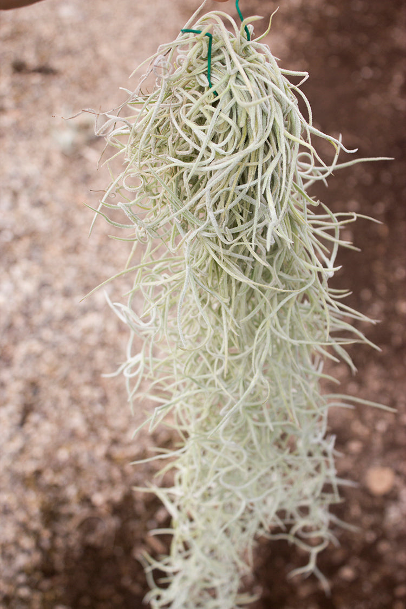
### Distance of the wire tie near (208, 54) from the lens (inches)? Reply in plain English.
It's 14.2 inches away.

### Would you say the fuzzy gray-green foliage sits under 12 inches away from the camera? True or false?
false

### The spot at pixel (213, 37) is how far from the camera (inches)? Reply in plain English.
The camera is 14.4 inches from the spot at pixel (213, 37).

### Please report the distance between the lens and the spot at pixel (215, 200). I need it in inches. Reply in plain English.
I'd estimate 14.8 inches.

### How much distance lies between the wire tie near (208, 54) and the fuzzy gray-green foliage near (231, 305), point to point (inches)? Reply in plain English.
I'd say 5.6 inches.

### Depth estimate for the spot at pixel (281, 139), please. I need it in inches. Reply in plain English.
The spot at pixel (281, 139) sits about 14.3 inches away.

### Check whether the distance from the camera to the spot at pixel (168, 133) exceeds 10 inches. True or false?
true

